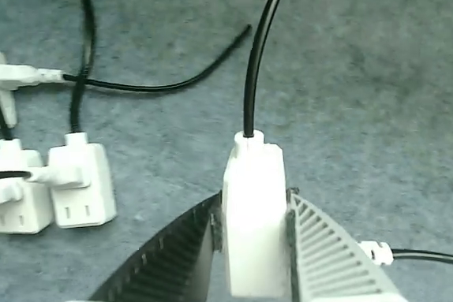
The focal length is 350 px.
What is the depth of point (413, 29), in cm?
21.2
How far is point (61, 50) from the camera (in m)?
0.226
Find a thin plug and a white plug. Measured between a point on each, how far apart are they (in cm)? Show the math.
Thin plug: pixel (24, 77), depth ≈ 20.9 cm
White plug: pixel (254, 221), depth ≈ 11.9 cm
Difference in the image plane ≈ 15.0 cm
Depth difference = 20.9 - 11.9 = 9.0 cm
Distance = sqrt(difference in the image plane^2 + depth difference^2) = sqrt(15.0^2 + 9.0^2) = 17.5 cm
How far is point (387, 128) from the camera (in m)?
0.217
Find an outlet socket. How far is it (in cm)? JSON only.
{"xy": [77, 203], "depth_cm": 21.3}
